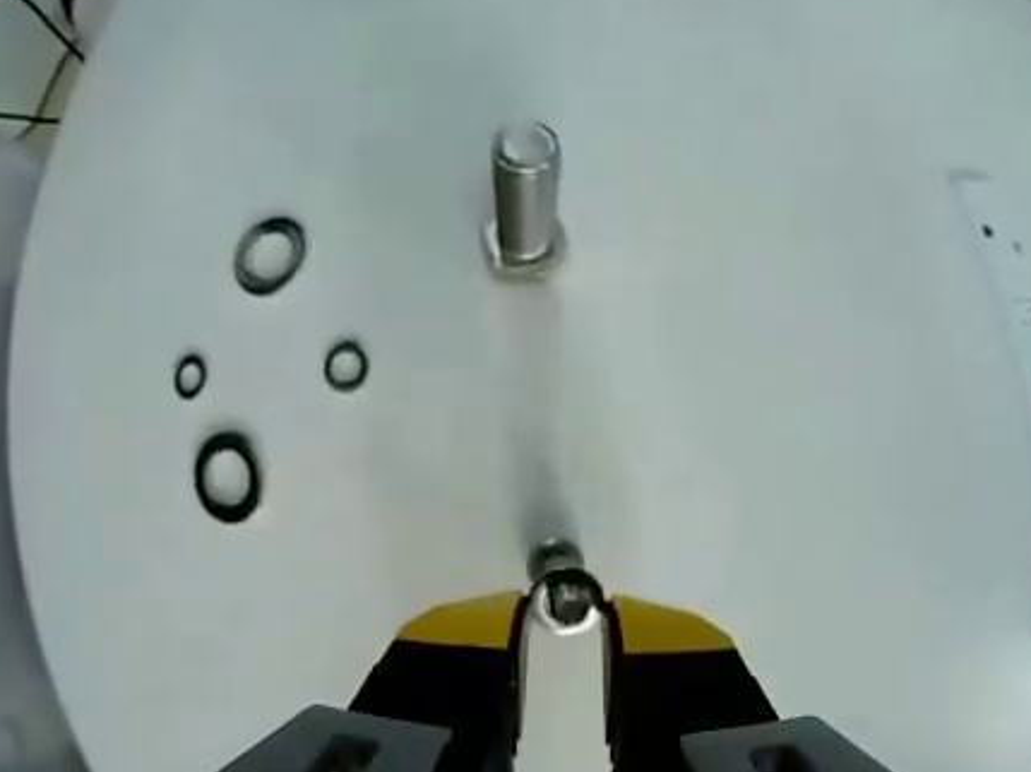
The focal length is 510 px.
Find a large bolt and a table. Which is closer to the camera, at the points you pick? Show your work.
Large bolt: pixel (527, 196), depth ≈ 13.7 cm
Table: pixel (791, 152), depth ≈ 20.6 cm
Depths: 13.7 < 20.6
Closer: large bolt
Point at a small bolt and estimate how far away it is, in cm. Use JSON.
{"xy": [565, 592], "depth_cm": 12.1}
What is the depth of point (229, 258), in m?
0.184
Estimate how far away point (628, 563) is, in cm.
17.0
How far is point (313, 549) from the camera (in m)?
0.166
